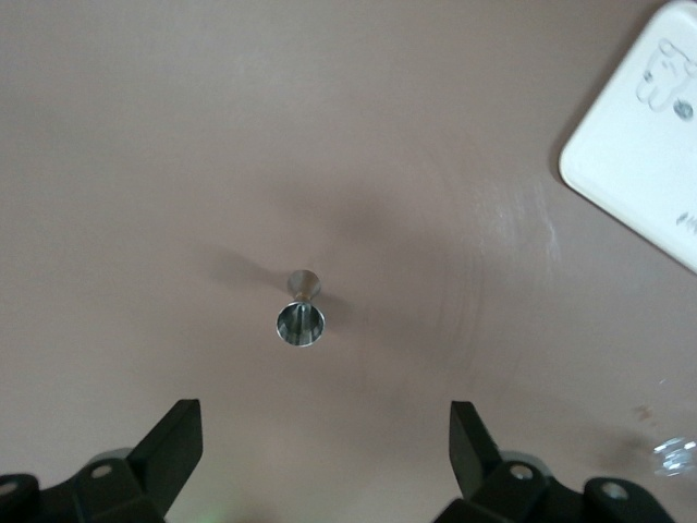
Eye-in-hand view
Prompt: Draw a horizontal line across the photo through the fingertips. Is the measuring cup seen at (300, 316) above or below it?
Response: Above.

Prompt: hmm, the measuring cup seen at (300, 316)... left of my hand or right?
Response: Left.

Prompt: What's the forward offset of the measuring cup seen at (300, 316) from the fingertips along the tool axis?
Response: Approximately 26.1 centimeters.

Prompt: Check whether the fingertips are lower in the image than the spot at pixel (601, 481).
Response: No.

